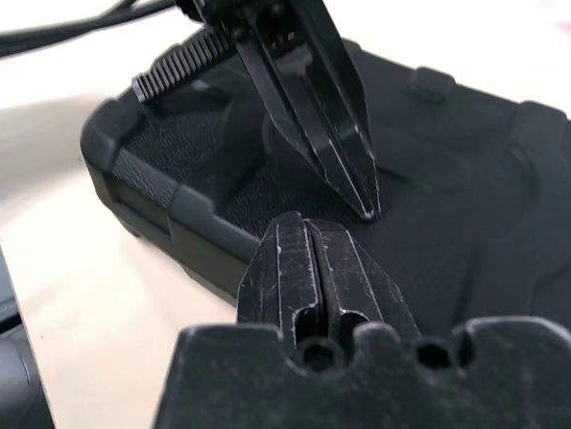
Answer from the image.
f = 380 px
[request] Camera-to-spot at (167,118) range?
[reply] 15.9 cm
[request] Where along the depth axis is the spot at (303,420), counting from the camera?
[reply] 4.2 cm
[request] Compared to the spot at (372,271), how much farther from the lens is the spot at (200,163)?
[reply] 7.4 cm
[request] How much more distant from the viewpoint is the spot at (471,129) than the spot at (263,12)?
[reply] 4.2 cm
